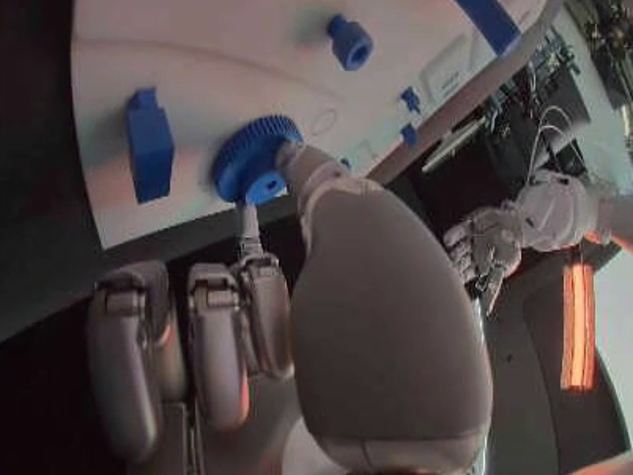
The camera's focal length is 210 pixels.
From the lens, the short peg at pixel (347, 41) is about two inches away.
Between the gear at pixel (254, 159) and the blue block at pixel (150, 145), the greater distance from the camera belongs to the gear.
